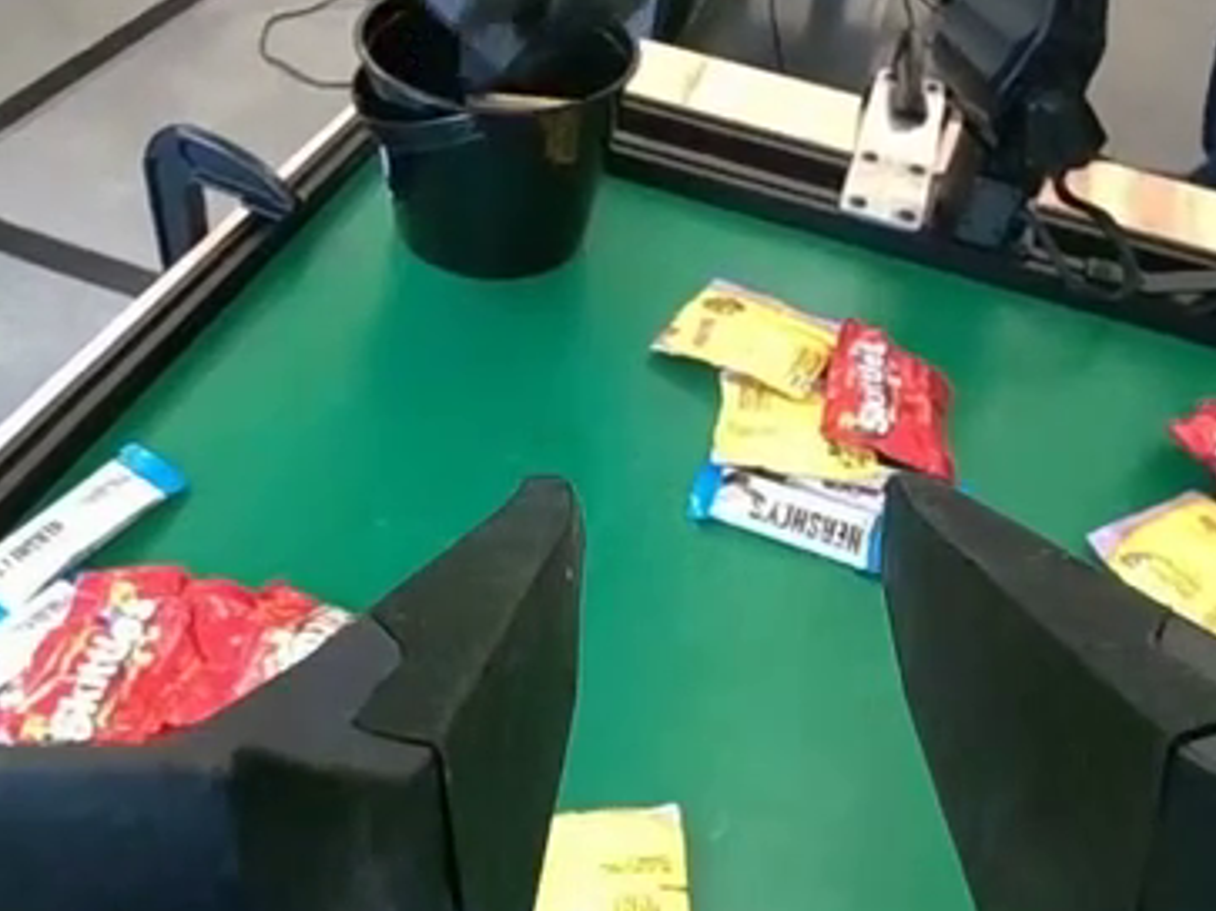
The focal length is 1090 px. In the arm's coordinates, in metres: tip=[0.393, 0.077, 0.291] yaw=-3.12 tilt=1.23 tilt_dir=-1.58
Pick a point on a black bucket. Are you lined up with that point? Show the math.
Black bucket: pixel (494, 159)
Spot straight below the gripper: below the picture
Offset right in the picture ≈ -0.069 m
Offset up in the picture ≈ 0.392 m
Picture right, in the arm's axes = (cos(yaw), sin(yaw)) = (cos(-3.12), sin(-3.12)) = (-1.000, -0.022)
Picture up, in the arm's axes = (-sin(yaw), cos(yaw)) = (0.022, -1.000)
Move = offset right × picture right + offset up × picture up = -0.069 × (-1.000, -0.022) + 0.392 × (0.022, -1.000) = (0.078, -0.390) m
Target = tip + move = (0.393, 0.077) + (0.078, -0.390) = (0.471, -0.313) m
Distance to move = √(0.078² + (-0.390)²) = 0.398 m
Lined up (within 0.02 m)? 0.398 ≥ 0.02, so no
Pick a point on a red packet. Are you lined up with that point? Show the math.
Red packet: pixel (889, 396)
Spot straight below the gripper: below the picture
Offset right in the picture ≈ 0.135 m
Offset up in the picture ≈ 0.326 m
Picture right, in the arm's axes = (cos(yaw), sin(yaw)) = (cos(-3.12), sin(-3.12)) = (-1.000, -0.022)
Picture up, in the arm's axes = (-sin(yaw), cos(yaw)) = (0.022, -1.000)
Move = offset right × picture right + offset up × picture up = 0.135 × (-1.000, -0.022) + 0.326 × (0.022, -1.000) = (-0.128, -0.329) m
Target = tip + move = (0.393, 0.077) + (-0.128, -0.329) = (0.265, -0.252) m
Distance to move = √((-0.128)² + (-0.329)²) = 0.353 m
Lined up (within 0.02 m)? 0.353 ≥ 0.02, so no
